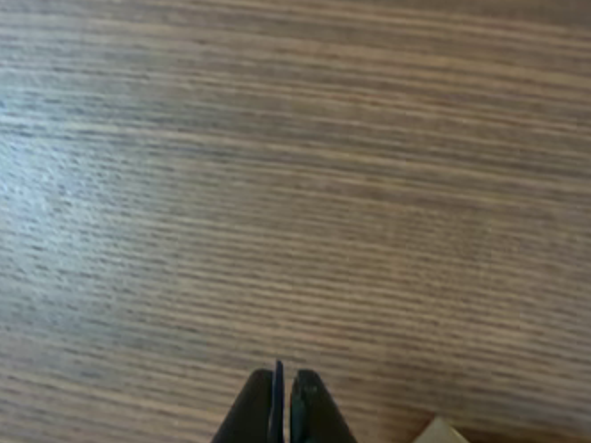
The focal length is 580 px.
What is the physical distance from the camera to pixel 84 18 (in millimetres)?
158

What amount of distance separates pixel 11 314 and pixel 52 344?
0.046 ft

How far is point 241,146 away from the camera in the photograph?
0.498ft

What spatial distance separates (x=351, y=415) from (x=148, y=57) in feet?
0.353

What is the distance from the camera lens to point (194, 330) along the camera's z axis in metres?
0.149

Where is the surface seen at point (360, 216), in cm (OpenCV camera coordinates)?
(1.7, -0.1, 14.8)

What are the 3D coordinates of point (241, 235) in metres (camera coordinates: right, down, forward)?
(-0.014, 0.004, 0.150)

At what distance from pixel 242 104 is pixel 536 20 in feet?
0.265

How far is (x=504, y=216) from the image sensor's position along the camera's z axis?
146mm

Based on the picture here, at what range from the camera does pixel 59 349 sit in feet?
0.493

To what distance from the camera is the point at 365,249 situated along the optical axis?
0.484 feet

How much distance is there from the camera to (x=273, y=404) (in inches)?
3.22

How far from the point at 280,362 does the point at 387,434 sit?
3.2 centimetres

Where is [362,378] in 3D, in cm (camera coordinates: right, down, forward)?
(1.6, 3.8, 14.5)

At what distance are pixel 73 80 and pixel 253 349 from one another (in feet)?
0.288

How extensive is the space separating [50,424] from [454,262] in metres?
0.110

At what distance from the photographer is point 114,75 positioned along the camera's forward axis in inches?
6.14

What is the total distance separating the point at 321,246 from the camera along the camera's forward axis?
0.148 metres
